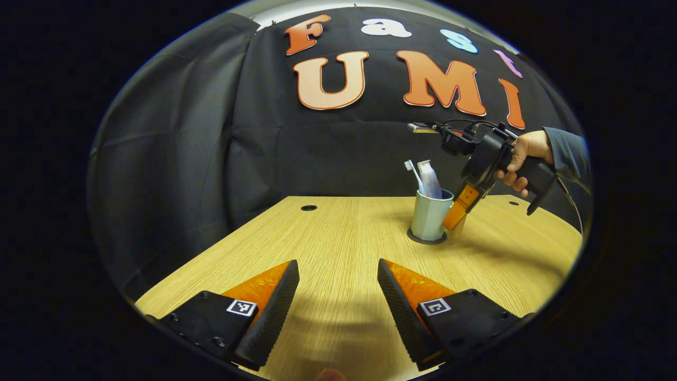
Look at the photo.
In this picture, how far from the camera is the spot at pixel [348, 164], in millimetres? 662 millimetres
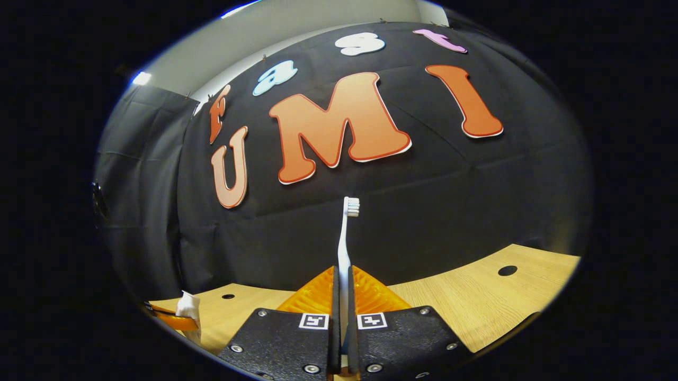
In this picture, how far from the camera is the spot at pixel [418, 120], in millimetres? 345 millimetres
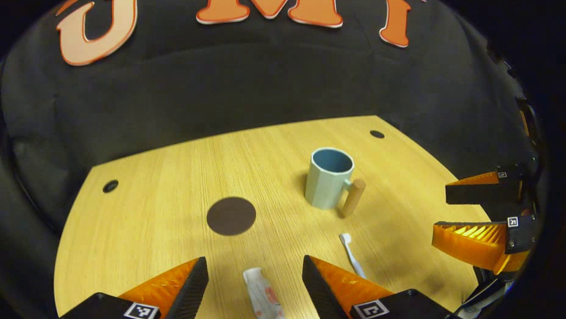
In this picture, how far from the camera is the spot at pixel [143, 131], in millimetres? 356 millimetres
